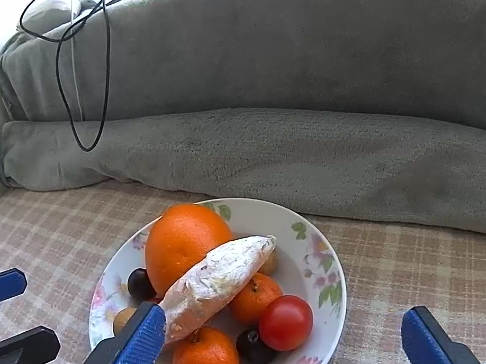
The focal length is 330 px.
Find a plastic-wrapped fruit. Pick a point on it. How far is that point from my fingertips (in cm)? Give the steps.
Where the fingertips would meet: pixel (283, 309), depth ≈ 12.9 cm
Plastic-wrapped fruit: pixel (221, 282), depth ≈ 16.9 cm
Ahead = object depth − fingertip depth = 16.9 − 12.9 = 4.0 cm
Right of the fingertips ≈ -3.3 cm
Down from the fingertips ≈ -0.3 cm
Straight-line distance = √(ahead² + right² + down²) = √(4.0² + (-3.3)² + (-0.3)²) = 5.2 cm
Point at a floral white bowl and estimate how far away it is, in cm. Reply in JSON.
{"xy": [322, 249], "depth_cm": 22.5}
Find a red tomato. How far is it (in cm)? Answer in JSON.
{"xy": [286, 322], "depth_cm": 17.7}
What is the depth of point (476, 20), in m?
0.18
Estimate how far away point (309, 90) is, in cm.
26.8
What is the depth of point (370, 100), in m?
0.26
